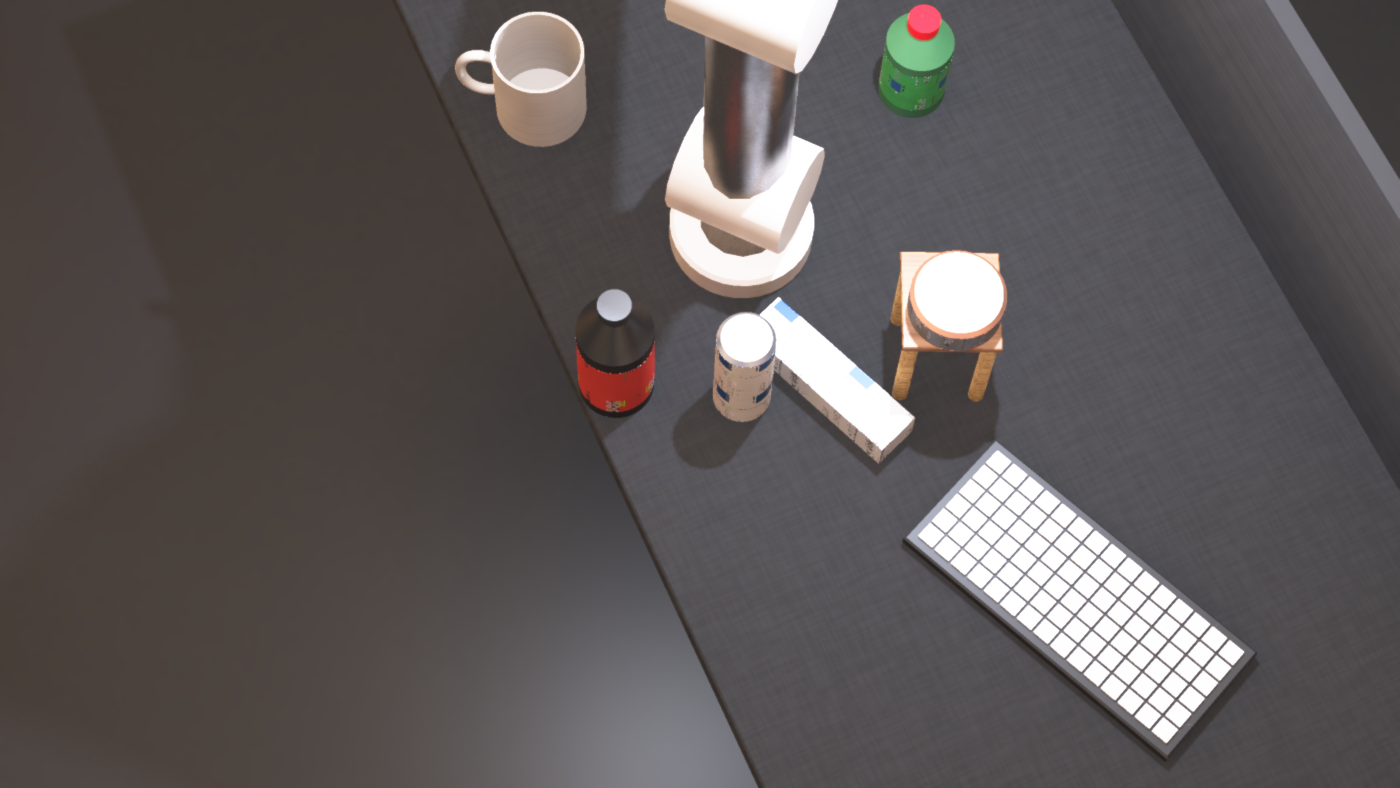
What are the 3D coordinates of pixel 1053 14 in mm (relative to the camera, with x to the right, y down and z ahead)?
(348, -374, 2528)

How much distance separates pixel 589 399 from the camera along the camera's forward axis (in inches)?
92.00

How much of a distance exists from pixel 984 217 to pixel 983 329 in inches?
9.73

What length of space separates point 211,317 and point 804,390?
1.042 m

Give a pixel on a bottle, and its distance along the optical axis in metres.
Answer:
(615,354), 2.236 metres

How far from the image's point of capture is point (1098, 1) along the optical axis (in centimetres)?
253.5

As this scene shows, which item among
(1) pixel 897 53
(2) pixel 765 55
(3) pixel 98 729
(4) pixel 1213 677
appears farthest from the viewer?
(3) pixel 98 729

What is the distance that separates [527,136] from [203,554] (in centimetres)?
82.4

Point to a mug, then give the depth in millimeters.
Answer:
(534,78), 2484 millimeters

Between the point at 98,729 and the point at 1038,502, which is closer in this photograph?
the point at 1038,502

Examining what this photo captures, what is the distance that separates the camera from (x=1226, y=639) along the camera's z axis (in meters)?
2.267

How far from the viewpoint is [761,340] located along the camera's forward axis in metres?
2.239

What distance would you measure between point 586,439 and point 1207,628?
3.295ft

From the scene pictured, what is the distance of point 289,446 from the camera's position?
3.062m

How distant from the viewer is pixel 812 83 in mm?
2493

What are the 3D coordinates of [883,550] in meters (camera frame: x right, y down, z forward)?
(0.165, 0.141, 2.308)

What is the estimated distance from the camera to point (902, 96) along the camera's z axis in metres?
2.447

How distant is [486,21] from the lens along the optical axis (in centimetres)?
251.3

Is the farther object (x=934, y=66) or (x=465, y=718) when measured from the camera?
(x=465, y=718)
